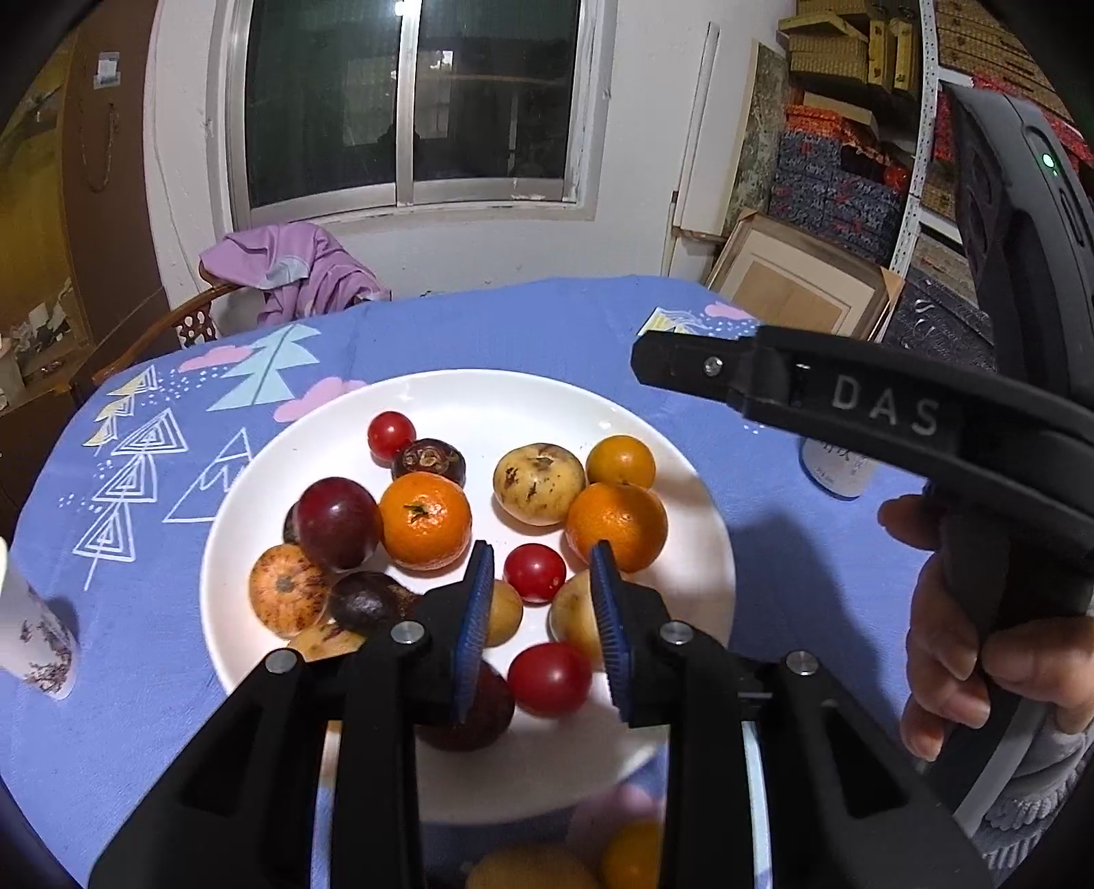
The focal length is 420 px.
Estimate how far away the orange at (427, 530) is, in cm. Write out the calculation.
Physical span ≈ 4.4 cm
Edges: (419, 472), (433, 569)
Span in pixels = √((433 − 419)² + (569 − 472)²) = 98 px
Depth = focal length × physical span ÷ span in pixels = 420 × 4.4 ÷ 98 = 18.9 cm
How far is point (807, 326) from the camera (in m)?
0.995
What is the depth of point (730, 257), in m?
1.243
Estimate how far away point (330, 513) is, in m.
0.150
